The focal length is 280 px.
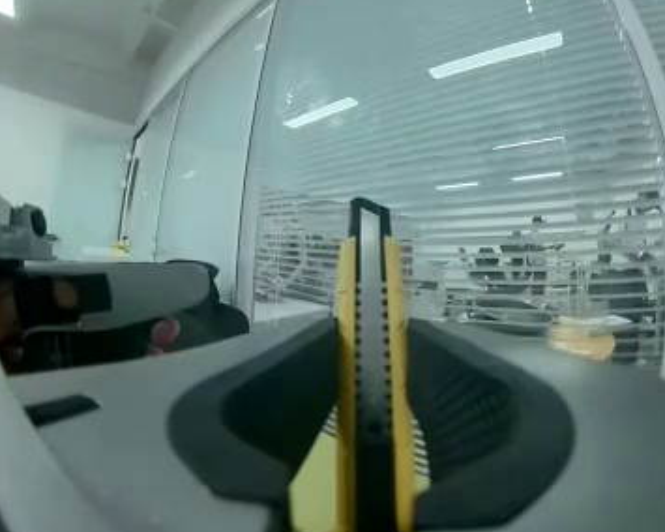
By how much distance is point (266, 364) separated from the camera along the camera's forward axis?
84mm

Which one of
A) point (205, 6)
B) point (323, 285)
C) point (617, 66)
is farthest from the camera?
point (205, 6)

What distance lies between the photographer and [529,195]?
363 mm

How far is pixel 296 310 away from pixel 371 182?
1.267ft

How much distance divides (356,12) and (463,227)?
26.00 inches

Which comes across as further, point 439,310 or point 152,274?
point 439,310

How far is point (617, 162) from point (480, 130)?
0.228m

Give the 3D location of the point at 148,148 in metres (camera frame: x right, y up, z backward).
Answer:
(-1.638, 0.909, -2.142)

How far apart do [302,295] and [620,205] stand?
680 mm

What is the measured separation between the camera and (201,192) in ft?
3.845

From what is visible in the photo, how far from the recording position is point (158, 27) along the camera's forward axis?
2084 millimetres

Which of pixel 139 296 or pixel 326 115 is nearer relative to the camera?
pixel 139 296

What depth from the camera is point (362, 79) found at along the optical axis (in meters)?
0.568

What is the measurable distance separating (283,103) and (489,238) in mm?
718

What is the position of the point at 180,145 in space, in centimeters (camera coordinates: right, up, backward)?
(-90.1, 64.2, -145.8)

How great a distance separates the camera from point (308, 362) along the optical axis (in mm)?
101

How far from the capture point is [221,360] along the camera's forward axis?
0.080 metres

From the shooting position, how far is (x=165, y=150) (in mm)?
1683

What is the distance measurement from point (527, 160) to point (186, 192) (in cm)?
142.4

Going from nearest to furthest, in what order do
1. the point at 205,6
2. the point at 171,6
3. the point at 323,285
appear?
1. the point at 323,285
2. the point at 205,6
3. the point at 171,6

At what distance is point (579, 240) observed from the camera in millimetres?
320

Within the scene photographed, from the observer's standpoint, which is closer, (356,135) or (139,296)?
(139,296)

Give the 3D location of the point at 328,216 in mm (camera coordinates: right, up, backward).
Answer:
(-10, 115, -664)
